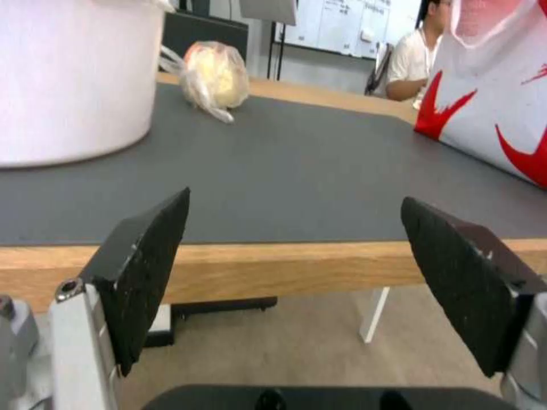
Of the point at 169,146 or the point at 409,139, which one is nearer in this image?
the point at 169,146

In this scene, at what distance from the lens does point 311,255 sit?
6.75 inches

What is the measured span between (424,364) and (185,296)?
128.9 cm

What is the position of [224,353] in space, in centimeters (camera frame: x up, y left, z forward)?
(-41.2, 18.2, 103.0)

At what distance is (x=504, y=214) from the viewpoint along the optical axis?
268 millimetres

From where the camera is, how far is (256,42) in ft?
9.05

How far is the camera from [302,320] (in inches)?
47.82

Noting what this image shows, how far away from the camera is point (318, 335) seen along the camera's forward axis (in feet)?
3.82

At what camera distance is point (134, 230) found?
0.09m

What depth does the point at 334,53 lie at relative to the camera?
2982mm

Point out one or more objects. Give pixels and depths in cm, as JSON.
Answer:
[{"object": "bowl", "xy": [68, 85], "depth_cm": 17.2}, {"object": "bag", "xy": [490, 102], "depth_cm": 38.4}]

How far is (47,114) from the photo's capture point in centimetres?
17.1

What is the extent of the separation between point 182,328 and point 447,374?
42.73 inches

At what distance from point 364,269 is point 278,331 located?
1.03m

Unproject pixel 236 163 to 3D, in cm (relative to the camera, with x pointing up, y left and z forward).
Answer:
(2.9, 3.3, 25.1)

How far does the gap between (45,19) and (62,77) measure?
2.5 centimetres

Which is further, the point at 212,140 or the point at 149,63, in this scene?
the point at 212,140

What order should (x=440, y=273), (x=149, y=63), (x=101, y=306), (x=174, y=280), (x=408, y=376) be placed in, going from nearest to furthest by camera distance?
(x=101, y=306), (x=440, y=273), (x=174, y=280), (x=149, y=63), (x=408, y=376)
